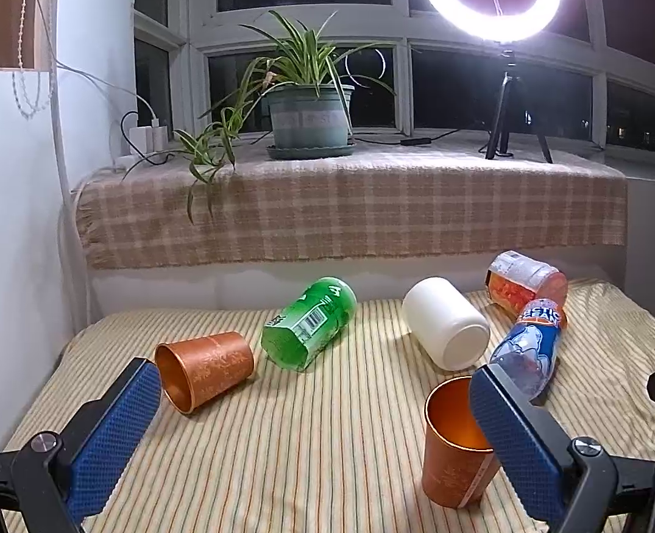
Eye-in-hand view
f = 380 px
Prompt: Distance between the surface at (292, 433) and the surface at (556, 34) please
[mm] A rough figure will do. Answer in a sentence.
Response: That's roughly 1626 millimeters.

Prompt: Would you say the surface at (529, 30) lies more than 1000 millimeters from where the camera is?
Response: No

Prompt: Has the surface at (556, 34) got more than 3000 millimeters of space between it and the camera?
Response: No

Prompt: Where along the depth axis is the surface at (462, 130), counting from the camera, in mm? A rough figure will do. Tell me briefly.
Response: Close to 1215 millimeters.

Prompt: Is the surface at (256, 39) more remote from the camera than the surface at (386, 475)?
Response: Yes

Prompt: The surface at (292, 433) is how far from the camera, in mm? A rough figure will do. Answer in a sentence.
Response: The camera is 313 millimeters from the surface at (292, 433).

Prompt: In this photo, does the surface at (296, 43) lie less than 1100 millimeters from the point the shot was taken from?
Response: Yes

